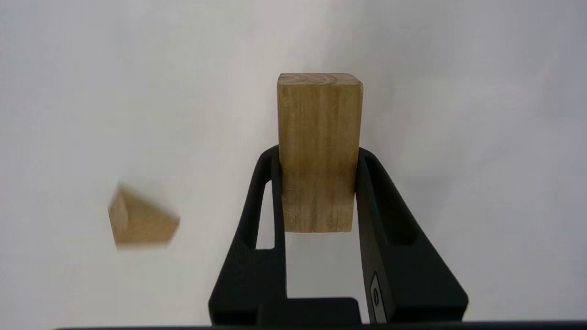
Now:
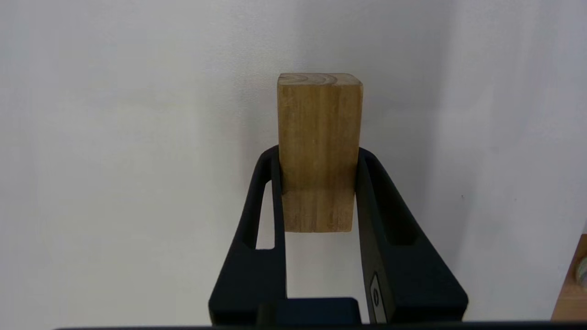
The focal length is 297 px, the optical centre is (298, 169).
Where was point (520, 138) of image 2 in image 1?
out of view
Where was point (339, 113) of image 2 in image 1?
moved
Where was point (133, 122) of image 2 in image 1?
out of view
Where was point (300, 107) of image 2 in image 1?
moved
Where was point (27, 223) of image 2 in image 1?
out of view
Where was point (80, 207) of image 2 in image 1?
out of view
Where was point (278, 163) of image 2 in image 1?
on the gripper
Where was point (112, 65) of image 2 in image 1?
out of view
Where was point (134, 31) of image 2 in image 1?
out of view
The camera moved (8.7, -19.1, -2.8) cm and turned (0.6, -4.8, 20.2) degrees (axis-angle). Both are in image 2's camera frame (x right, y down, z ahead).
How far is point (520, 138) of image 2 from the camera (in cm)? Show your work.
Match in image 1: out of view, so can't triangulate
Estimated depth ≈ 13.1 cm
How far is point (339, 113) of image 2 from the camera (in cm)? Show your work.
Match in image 1: it moved, so can't triangulate
Estimated depth ≈ 10.1 cm
